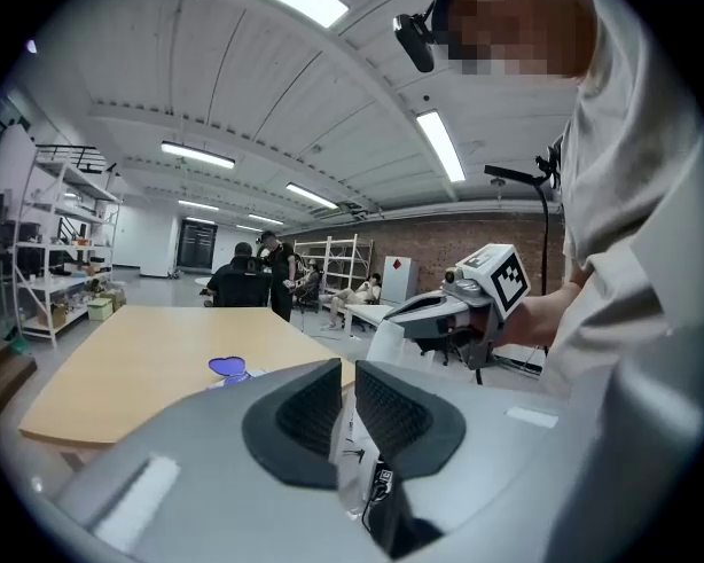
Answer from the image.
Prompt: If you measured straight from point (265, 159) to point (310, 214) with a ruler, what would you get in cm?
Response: Approx. 268 cm.

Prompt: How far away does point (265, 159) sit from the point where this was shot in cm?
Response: Approx. 226 cm.

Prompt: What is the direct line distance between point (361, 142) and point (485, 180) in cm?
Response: Approx. 216 cm.

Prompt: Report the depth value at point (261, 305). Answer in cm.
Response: Approx. 161 cm.

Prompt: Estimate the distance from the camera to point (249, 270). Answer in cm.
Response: Approx. 140 cm.

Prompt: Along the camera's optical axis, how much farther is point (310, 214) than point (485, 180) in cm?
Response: Approx. 266 cm.

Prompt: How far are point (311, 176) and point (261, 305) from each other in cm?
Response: Approx. 255 cm.

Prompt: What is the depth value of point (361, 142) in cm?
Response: Approx. 207 cm.

